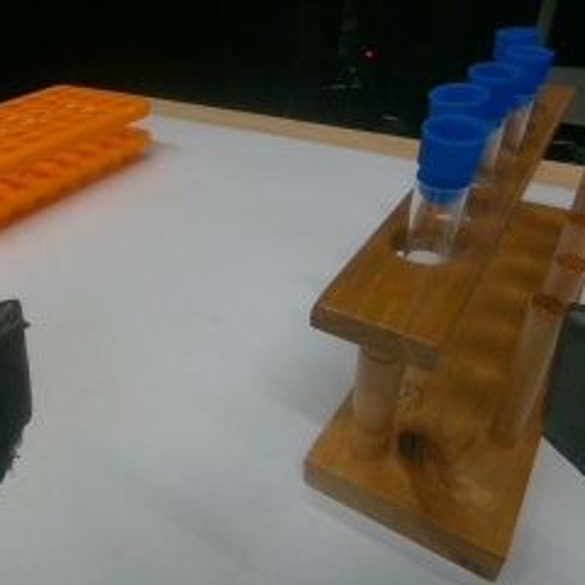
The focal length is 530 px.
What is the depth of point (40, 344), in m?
0.27
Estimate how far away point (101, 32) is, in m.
1.55
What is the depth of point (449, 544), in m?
0.17
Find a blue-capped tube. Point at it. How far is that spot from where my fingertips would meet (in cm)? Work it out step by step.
Where the fingertips would meet: pixel (272, 332), depth: about 11.2 cm
Blue-capped tube: pixel (457, 132), depth: about 14.0 cm
Ahead = object depth - fingertip depth = 14.0 - 11.2 = 2.8 cm
Right of the fingertips: about 5.2 cm
Down from the fingertips: about -5.1 cm
Total distance = sqrt(ahead^2 + right^2 + down^2) = sqrt(2.8^2 + 5.2^2 + (-5.1)^2) = 7.8 cm
